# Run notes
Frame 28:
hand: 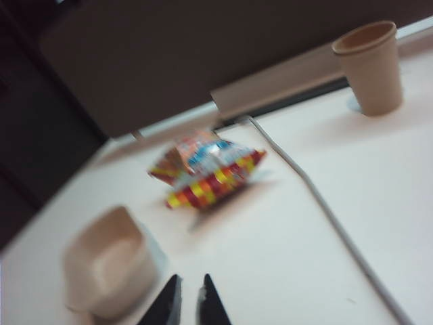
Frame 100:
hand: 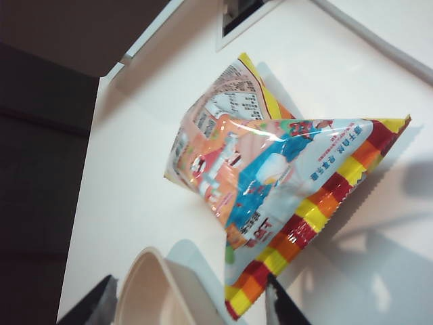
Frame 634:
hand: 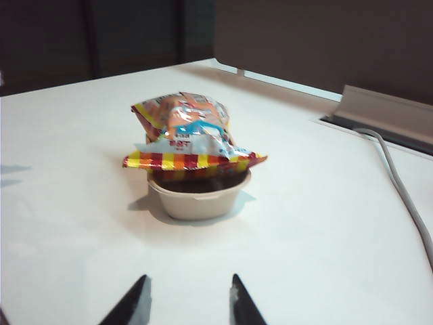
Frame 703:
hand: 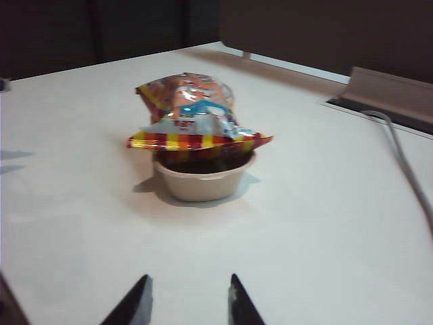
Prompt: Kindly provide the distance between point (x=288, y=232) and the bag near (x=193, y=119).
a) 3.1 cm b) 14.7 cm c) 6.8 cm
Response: b

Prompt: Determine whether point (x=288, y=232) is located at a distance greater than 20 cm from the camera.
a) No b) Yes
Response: b

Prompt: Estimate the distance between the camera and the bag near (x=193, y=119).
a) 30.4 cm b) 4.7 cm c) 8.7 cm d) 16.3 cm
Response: a

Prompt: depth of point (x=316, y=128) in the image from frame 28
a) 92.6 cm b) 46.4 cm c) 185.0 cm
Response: b

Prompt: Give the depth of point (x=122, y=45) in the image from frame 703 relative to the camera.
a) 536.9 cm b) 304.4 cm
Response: b

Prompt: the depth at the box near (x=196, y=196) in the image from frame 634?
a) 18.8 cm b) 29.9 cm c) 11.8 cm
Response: b

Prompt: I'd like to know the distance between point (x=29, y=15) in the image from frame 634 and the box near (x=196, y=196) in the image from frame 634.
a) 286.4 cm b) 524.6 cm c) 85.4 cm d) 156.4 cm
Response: a

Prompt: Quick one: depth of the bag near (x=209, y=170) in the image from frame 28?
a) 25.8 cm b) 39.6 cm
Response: b

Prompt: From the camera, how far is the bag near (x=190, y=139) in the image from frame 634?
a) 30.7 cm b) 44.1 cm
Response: a

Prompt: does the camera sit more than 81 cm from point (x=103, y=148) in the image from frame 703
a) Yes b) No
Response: b

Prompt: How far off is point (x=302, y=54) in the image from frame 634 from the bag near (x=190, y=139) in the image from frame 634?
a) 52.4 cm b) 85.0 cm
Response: a

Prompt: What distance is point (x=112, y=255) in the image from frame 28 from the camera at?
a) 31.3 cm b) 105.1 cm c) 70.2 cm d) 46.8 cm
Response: d

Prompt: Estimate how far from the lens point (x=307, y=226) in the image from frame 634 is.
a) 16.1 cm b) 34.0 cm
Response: b

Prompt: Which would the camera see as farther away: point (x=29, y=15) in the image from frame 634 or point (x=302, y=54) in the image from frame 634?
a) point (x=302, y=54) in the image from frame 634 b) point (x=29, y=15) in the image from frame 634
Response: b

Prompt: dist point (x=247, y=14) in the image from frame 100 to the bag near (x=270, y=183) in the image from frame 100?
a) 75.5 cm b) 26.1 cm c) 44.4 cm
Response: b

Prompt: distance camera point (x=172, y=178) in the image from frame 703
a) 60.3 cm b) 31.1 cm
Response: b

